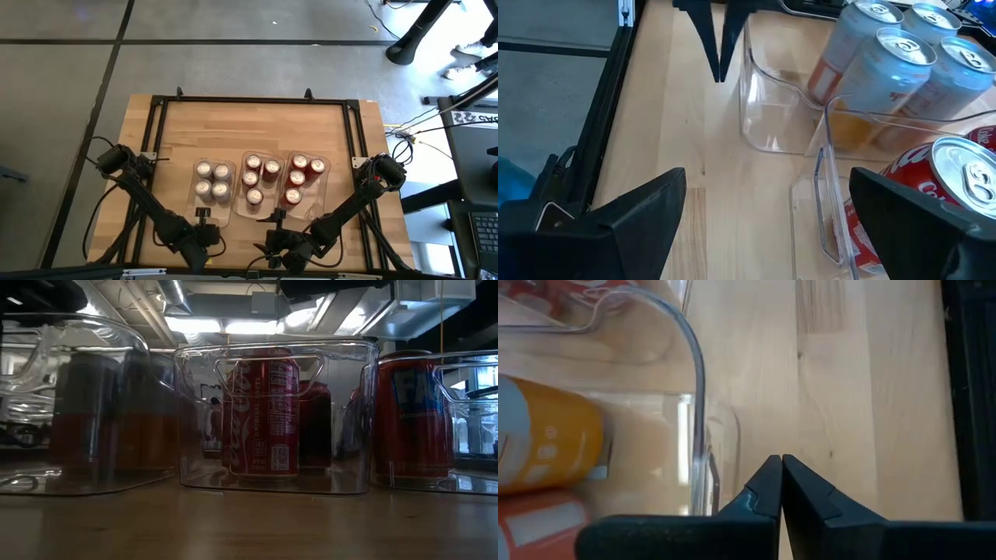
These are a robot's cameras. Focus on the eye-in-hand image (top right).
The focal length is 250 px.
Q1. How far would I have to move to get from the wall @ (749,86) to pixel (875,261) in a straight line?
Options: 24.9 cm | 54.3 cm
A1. 24.9 cm

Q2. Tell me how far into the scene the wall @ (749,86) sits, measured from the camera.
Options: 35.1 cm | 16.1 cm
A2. 35.1 cm

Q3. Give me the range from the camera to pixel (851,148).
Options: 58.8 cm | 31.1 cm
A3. 31.1 cm

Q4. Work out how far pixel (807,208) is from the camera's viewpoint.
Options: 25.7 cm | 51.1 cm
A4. 25.7 cm

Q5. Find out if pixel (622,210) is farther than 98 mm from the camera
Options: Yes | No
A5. No

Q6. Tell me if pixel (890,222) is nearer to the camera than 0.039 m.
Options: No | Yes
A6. No

